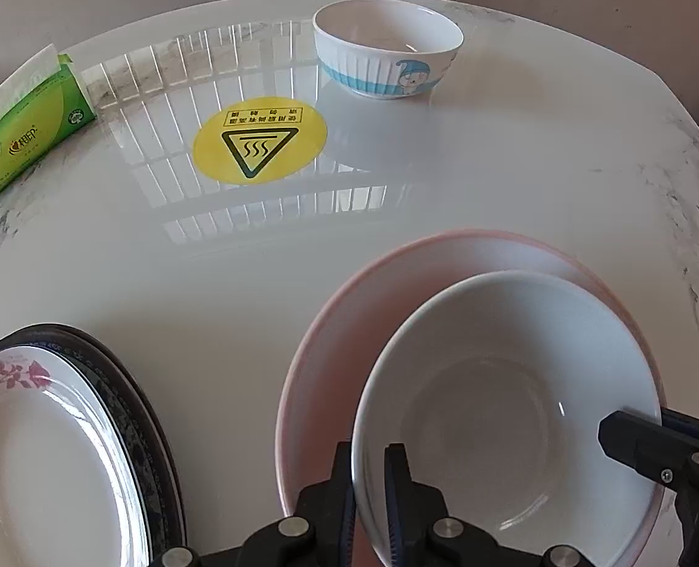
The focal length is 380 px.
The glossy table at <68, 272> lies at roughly 8.0 inches from the camera.
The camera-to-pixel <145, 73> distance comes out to 11.9 inches.
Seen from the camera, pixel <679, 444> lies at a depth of 3.0 inches.
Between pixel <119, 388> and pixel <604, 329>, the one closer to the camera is pixel <604, 329>.
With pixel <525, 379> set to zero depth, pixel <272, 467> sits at 0.8 inches.
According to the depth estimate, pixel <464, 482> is 5.3 inches from the camera.
